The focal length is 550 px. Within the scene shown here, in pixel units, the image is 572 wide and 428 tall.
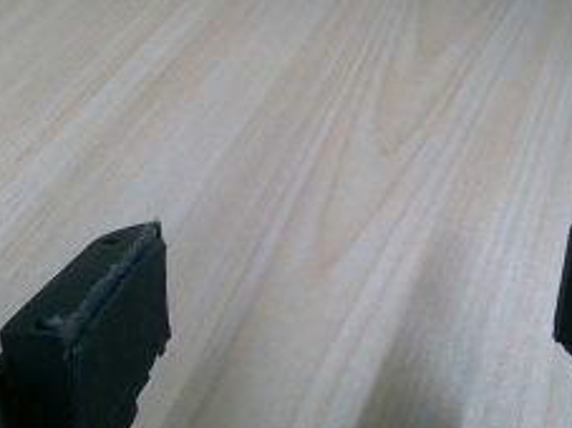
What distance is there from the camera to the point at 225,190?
0.481 feet

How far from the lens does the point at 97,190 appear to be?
0.143 meters

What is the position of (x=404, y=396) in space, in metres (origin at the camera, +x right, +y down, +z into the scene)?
(0.028, 0.042, 0.125)

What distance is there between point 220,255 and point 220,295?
11 millimetres

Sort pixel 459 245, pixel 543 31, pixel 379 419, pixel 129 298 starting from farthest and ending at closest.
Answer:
1. pixel 543 31
2. pixel 459 245
3. pixel 379 419
4. pixel 129 298

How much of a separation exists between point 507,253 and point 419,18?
0.089 m

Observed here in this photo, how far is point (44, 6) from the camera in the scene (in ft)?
0.565

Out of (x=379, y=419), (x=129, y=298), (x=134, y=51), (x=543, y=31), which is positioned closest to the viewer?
(x=129, y=298)

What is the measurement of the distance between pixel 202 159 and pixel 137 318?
0.073m

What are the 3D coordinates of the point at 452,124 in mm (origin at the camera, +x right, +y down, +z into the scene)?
(51, -27, 165)

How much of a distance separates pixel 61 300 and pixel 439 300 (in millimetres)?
95

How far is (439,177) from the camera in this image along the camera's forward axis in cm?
15.5

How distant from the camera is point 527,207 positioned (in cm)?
15.3

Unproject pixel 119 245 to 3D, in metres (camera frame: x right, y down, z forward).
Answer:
(-0.026, 0.005, 0.087)

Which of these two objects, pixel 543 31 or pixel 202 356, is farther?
pixel 543 31

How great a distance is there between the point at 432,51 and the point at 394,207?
0.063 meters

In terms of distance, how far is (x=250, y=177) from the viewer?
0.149 metres

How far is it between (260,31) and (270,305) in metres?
0.091

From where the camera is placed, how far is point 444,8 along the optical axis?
19.0 centimetres

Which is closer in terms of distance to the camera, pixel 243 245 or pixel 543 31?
pixel 243 245

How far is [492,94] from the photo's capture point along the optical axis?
173mm

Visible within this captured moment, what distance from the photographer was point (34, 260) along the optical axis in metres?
0.133

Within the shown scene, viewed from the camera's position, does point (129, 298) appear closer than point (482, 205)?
Yes
